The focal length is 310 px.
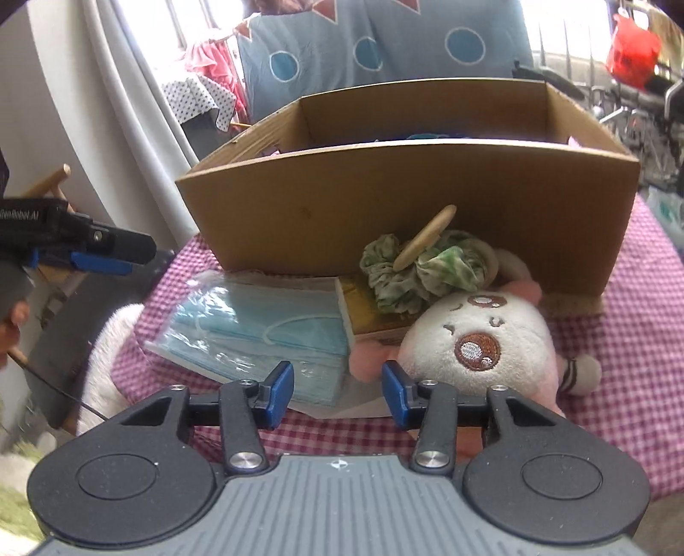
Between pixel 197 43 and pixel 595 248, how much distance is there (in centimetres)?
243.0

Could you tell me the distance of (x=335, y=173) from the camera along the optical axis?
0.203 meters

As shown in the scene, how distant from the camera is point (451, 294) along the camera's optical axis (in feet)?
0.491

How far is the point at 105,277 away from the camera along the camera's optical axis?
55.9cm

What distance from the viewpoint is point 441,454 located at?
0.200 feet

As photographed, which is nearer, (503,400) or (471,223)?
(503,400)

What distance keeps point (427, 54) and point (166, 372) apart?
1759mm

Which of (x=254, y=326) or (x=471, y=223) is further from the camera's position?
(x=254, y=326)

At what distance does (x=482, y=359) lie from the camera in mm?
117

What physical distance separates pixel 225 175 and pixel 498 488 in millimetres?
259

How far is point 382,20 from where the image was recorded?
119.7 cm

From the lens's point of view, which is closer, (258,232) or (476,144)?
(476,144)

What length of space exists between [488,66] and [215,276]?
168.1 centimetres

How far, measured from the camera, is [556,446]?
0.180 ft

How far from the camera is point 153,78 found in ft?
2.858

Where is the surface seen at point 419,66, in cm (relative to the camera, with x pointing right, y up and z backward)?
(41.6, 118.2, -133.3)

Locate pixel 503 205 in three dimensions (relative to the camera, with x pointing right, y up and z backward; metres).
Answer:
(0.102, 0.054, -0.176)

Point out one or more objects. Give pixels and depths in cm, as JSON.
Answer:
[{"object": "white plush toy", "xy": [479, 342], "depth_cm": 12.2}]
